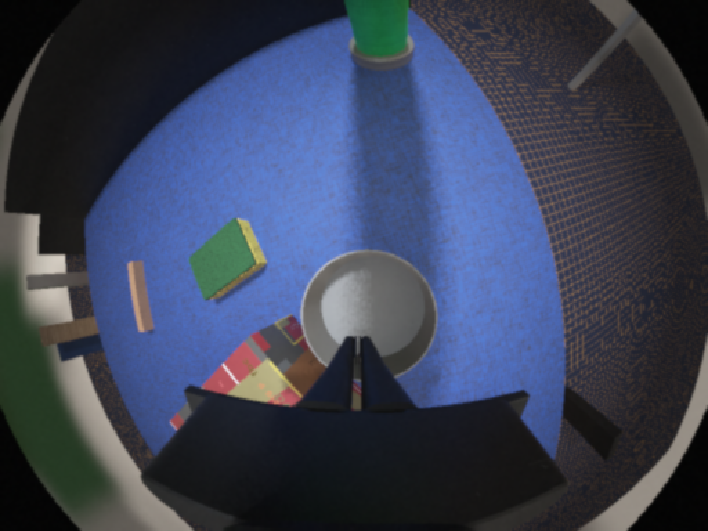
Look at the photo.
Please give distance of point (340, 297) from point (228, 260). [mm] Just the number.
135
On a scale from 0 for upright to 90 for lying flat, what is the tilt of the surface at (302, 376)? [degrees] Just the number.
0
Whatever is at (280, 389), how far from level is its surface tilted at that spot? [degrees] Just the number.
0
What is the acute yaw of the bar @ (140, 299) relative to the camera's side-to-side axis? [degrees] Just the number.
78
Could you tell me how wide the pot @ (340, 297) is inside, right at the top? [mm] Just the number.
117
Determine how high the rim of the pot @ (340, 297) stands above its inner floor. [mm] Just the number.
49
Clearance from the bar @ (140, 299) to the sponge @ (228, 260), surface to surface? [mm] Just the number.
176
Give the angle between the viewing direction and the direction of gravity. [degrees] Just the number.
9
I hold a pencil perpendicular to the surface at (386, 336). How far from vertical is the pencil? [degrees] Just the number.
0
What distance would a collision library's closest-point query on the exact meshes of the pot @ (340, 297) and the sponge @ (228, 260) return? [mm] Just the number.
73
